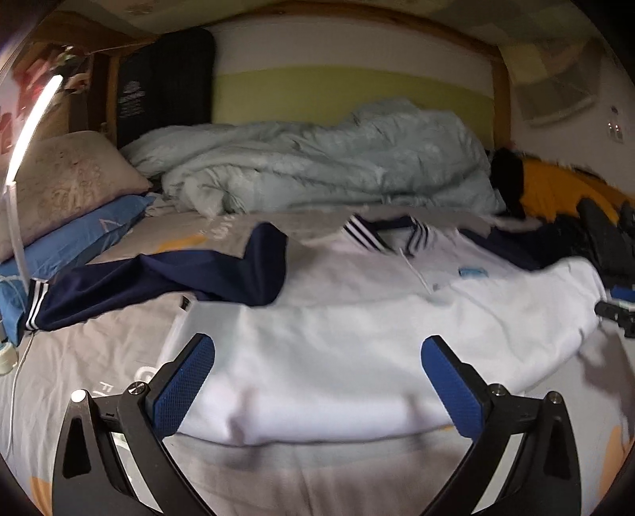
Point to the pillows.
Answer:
[60,199]

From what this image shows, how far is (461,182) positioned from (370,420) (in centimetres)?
76.9

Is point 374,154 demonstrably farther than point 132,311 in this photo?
Yes

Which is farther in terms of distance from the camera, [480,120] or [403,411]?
[480,120]

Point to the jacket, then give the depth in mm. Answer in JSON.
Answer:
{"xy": [357, 330], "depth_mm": 221}

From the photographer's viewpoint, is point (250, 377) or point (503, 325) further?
point (503, 325)

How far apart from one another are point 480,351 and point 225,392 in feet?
0.740

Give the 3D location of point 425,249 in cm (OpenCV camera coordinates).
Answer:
(20.3, -2.9, 41.9)

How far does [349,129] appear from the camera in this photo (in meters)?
0.692

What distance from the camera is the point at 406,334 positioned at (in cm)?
21.6

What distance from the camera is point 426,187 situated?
647 mm

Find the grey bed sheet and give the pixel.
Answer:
[99, 357]

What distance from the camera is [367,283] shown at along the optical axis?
0.336m

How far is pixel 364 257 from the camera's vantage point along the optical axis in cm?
40.9

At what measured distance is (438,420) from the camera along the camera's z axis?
0.132 m

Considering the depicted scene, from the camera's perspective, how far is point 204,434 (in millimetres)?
127

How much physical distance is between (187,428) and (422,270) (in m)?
0.360

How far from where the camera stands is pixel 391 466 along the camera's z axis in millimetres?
120

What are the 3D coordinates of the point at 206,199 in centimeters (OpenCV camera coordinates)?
(-29.3, -17.6, 58.8)

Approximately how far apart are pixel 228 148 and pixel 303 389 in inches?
26.40
